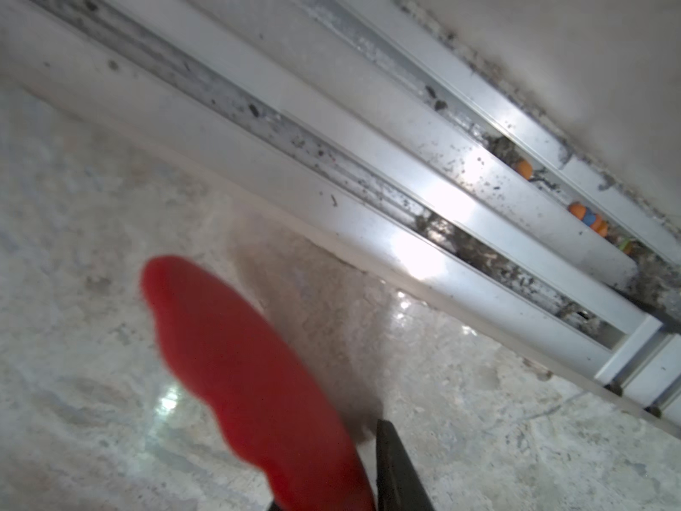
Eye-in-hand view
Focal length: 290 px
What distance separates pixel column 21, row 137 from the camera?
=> 0.066 m
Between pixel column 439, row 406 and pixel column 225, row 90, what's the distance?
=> 0.115 m
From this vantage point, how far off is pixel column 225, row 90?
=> 0.087 m
